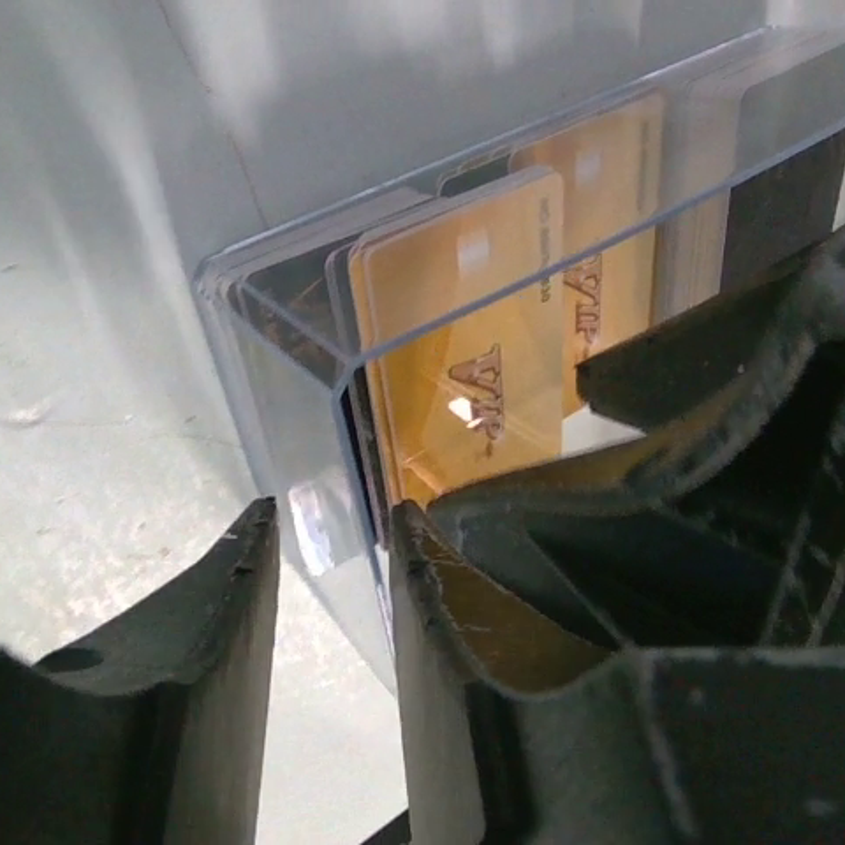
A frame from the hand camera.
With the gripper as reference, the orange-gold credit card seen at x=469, y=386 sits to the right.
Seen from the camera, the orange-gold credit card seen at x=469, y=386 lies at a depth of 18.6 cm.
